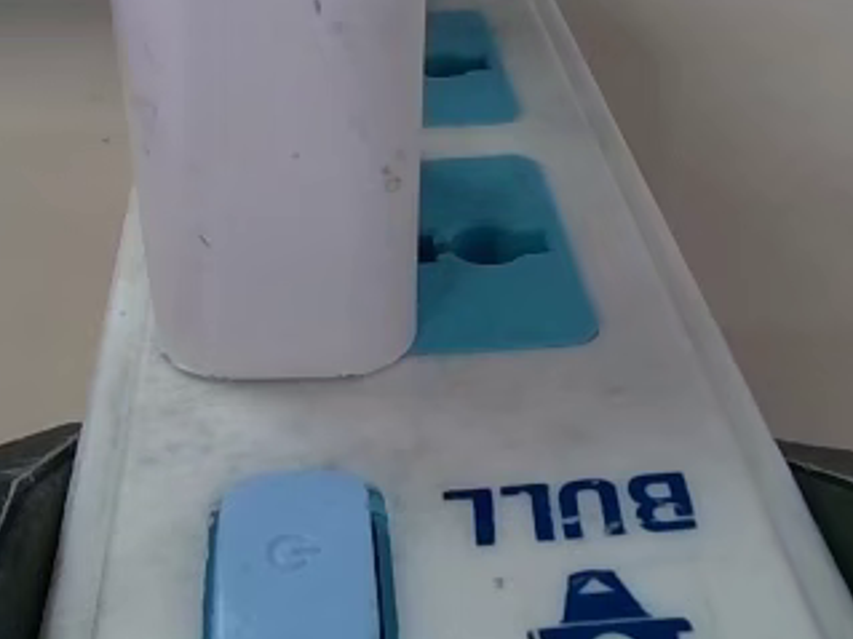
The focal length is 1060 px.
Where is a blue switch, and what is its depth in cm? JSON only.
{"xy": [292, 584], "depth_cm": 6.9}
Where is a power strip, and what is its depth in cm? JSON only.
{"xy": [560, 605], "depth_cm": 7.0}
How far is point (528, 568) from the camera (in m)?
0.072
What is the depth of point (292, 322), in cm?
8.4
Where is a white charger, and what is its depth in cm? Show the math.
Position in the image: (263, 44)
Opposite edges: (118, 50), (423, 50)
Apparent size = 423 - 118 = 305 px
Actual size ≈ 2.2 cm
Depth = focal length * actual size / apparent size = 1060 * 2.2 / 305 = 7.6 cm
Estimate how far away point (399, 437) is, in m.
0.082
